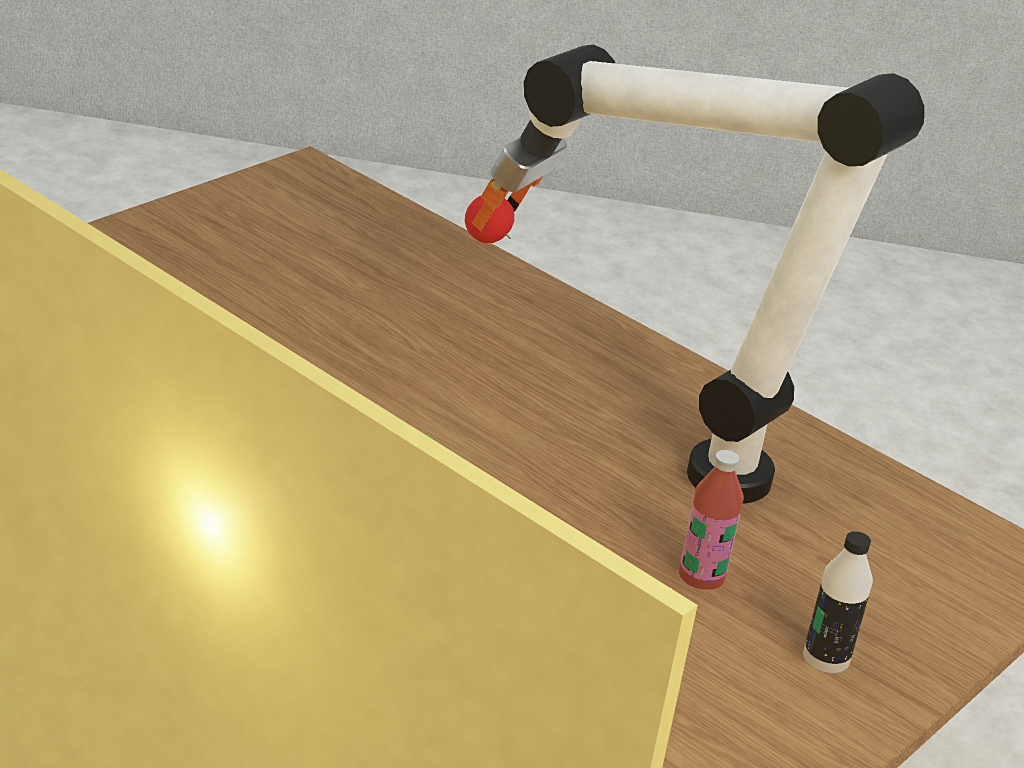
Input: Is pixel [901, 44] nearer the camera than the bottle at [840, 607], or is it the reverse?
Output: the bottle at [840, 607]
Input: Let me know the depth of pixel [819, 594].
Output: 227 cm
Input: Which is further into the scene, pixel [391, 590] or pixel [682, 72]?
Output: pixel [682, 72]
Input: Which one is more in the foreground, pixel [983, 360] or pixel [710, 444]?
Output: pixel [710, 444]
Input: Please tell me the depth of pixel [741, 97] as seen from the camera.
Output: 234 cm
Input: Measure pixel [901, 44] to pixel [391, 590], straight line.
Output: 305 cm
